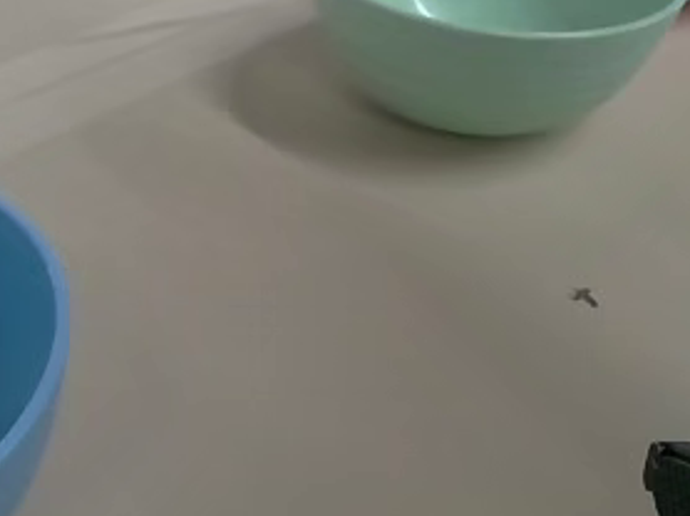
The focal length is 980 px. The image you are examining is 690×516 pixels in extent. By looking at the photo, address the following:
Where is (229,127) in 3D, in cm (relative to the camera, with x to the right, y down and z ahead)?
(-4.3, -4.7, 36.5)

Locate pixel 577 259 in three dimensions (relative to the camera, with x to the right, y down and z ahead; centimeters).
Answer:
(7.2, 0.1, 31.9)

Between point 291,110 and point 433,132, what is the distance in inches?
2.10

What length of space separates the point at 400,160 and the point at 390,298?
7.7 centimetres

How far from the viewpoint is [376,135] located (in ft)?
1.21

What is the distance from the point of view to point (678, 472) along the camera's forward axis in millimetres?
98

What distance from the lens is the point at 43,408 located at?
181mm

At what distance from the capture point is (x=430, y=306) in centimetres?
29.3

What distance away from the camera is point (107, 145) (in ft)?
1.15

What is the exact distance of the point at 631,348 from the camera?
0.29 meters

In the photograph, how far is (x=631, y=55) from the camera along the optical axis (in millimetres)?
338

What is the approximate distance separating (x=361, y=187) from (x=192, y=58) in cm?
10.9

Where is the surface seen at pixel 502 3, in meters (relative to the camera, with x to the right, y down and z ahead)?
(0.063, -0.103, 0.427)

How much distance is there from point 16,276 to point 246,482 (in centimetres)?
7.4

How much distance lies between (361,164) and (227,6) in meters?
0.13

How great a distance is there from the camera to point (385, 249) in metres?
0.31

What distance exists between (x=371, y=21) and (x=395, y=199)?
0.190 ft

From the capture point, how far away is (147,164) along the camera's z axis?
0.34 m
